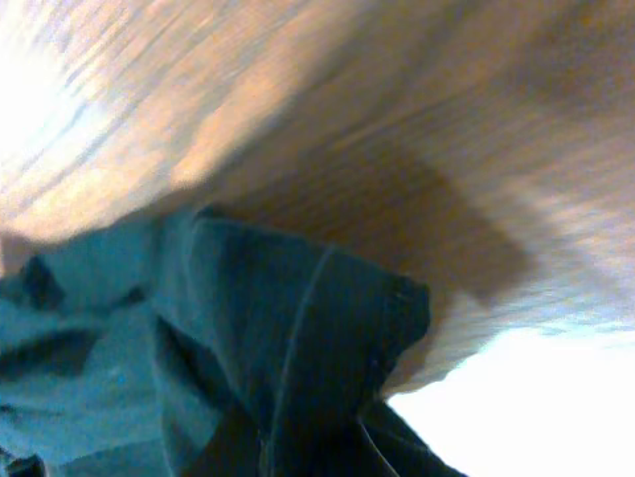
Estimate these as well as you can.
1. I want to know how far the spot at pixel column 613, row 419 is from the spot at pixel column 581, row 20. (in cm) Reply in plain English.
roughly 11.6 cm
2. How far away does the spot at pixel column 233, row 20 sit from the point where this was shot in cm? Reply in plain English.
Maybe 15.5 cm.
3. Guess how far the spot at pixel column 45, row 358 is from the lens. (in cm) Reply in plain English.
The depth is 23.3 cm.
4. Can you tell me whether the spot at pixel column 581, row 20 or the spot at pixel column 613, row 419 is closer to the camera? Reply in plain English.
the spot at pixel column 581, row 20
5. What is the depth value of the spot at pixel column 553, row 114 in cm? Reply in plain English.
Approximately 12.3 cm.
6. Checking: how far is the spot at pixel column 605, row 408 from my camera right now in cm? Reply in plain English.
Roughly 13.6 cm from the viewpoint.
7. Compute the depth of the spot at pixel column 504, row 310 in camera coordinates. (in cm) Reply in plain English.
Maybe 14.1 cm.
